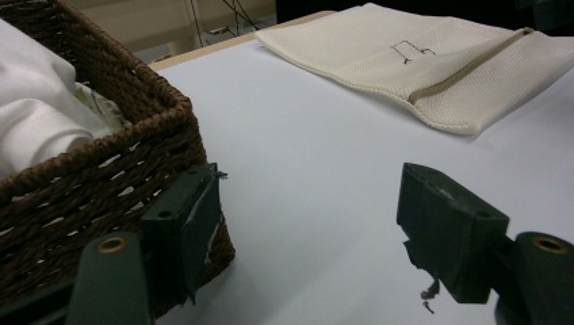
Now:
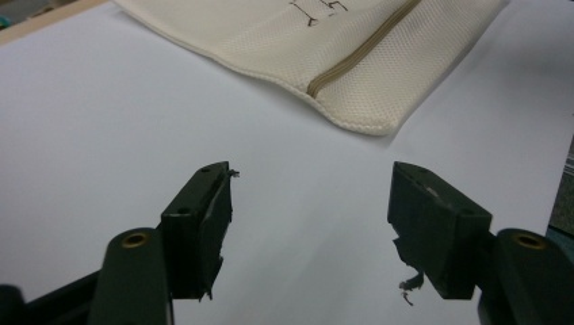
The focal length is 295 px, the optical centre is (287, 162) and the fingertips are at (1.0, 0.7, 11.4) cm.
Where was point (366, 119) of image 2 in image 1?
[454, 121]
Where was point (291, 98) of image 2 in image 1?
[394, 106]
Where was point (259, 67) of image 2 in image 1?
[369, 83]
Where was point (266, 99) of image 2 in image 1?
[374, 105]
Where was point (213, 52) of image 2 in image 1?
[332, 73]
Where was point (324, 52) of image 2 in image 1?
[421, 76]
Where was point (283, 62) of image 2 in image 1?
[388, 81]
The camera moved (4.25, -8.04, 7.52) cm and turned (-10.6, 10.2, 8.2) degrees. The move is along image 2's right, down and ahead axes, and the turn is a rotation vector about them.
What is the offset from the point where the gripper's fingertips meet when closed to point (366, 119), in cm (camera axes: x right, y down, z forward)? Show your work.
Same point in image 1: (454, 121)
Lens distortion: small
Corrected for the turn = (454, 121) rotated by (10.6, -10.2, -8.2) degrees = (386, 49)
Disparity in y = 49 - 119 = -70 px
Pixels from centre = 49 - 162 = -113 px
Depth = (focal length × move down - pixels from centre × move ahead) / disparity = (295 × (-8.04) - (-113) × 7.52) / (-70) = (-2371.8 - (-849.76)) / (-70) = -1522.04 / (-70) = 21.7 cm
Right of the camera = (x - centre x) × depth / focal length = (366 - 287) × 21.7 / 295 = 5.8 cm
Down from the camera = (y - centre y) × depth / focal length = (119 - 162) × 21.7 / 295 = -3.2 cm
From the fingertips = (right, down, depth) - fingertips = (5.8, -3.2, 21.7) - (1.0, 0.7, 11.4) = (4.8, -3.9, 10.3) cm
If I closed now, would that point be between the fingertips? no
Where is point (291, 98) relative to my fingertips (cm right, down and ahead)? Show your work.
Same point in image 1: (394, 106)
Lens distortion: small
Corrected for the turn = (394, 106) rotated by (10.6, -10.2, -8.2) degrees = (329, 39)
Disparity in y = 39 - 98 = -59 px
Pixels from centre = 39 - 162 = -123 px
Depth = (focal length × move down - pixels from centre × move ahead) / disparity = (295 × (-8.04) - (-123) × 7.52) / (-59) = (-2371.8 - (-924.96)) / (-59) = -1446.84 / (-59) = 24.5 cm
Right of the camera = (x - centre x) × depth / focal length = (291 - 287) × 24.5 / 295 = 0.3 cm
Down from the camera = (y - centre y) × depth / focal length = (98 - 162) × 24.5 / 295 = -5.3 cm
From the fingertips = (right, down, depth) - fingertips = (0.3, -5.3, 24.5) - (1.0, 0.7, 11.4) = (-0.7, -6.0, 13.1) cm
If I closed now, would that point be between the fingertips? no
